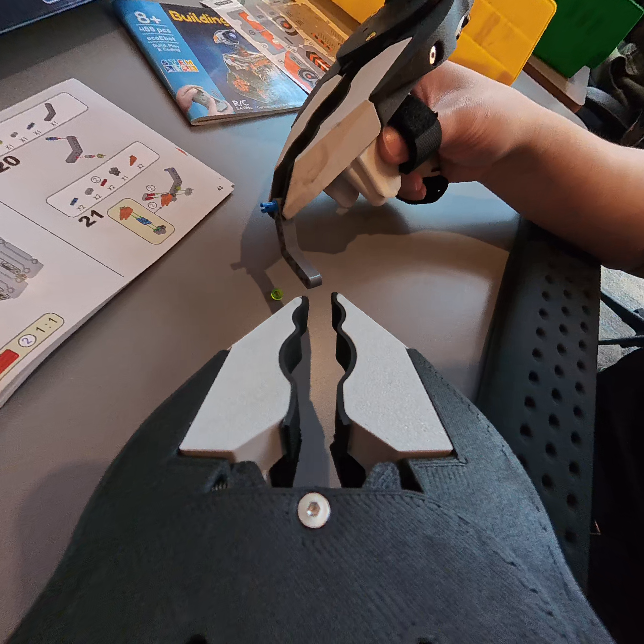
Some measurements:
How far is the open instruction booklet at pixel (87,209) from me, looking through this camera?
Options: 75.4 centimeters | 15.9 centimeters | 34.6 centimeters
15.9 centimeters
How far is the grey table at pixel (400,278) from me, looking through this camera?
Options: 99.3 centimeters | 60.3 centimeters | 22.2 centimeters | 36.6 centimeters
22.2 centimeters
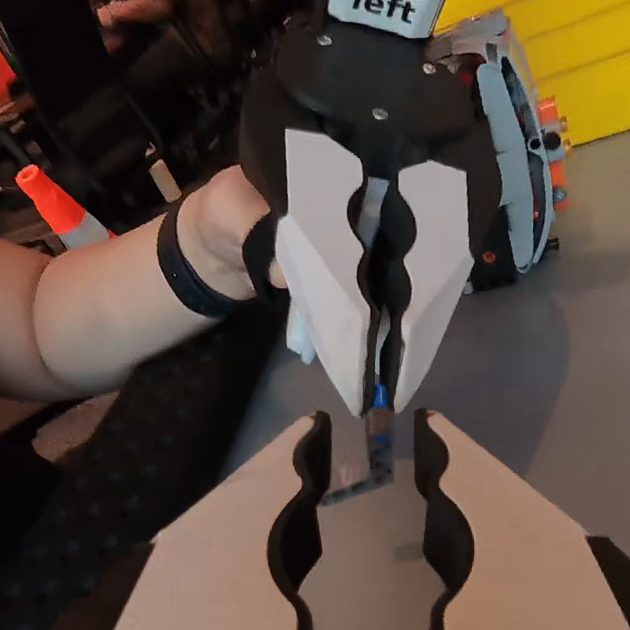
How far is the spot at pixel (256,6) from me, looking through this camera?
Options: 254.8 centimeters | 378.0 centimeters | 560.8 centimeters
378.0 centimeters
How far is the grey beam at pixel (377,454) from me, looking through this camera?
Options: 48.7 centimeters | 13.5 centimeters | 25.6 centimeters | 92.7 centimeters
25.6 centimeters
